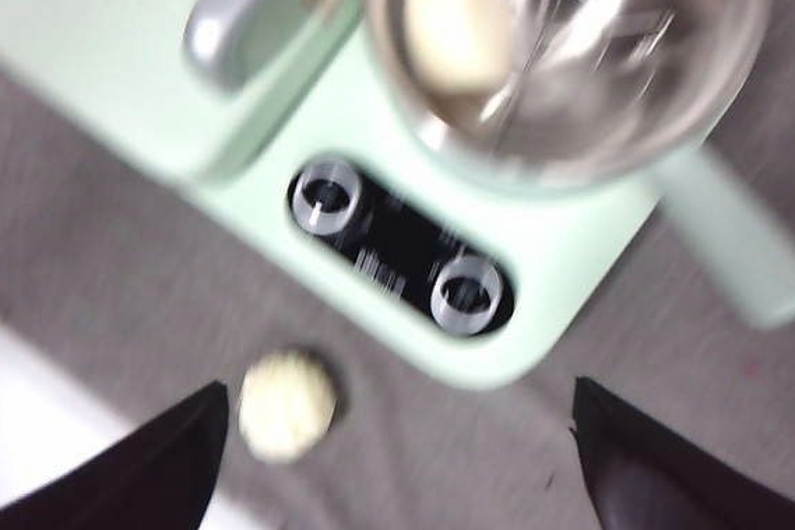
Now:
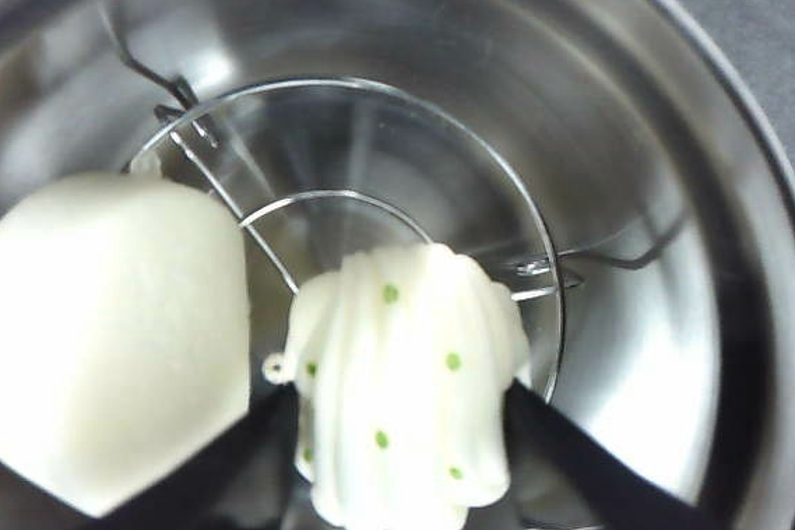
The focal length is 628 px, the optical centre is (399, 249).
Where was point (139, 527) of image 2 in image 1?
on the gripper
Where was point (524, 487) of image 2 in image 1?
on the gripper
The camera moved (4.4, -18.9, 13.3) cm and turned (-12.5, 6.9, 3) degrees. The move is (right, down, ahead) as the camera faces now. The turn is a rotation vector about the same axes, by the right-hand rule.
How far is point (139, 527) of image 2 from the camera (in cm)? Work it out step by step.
Same point in image 1: it moves with the camera, so can't triangulate
Depth by eye ≈ 7.4 cm
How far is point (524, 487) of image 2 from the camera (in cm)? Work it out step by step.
Same point in image 1: it moves with the camera, so can't triangulate
Depth by eye ≈ 10.6 cm
